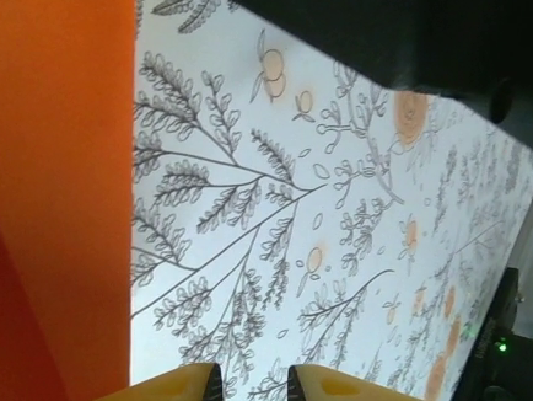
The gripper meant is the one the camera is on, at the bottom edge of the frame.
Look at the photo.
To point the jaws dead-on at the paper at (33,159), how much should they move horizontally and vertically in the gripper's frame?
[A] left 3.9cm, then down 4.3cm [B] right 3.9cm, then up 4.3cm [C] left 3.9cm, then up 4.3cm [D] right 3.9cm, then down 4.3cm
C
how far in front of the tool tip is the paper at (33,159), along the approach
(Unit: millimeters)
9mm.
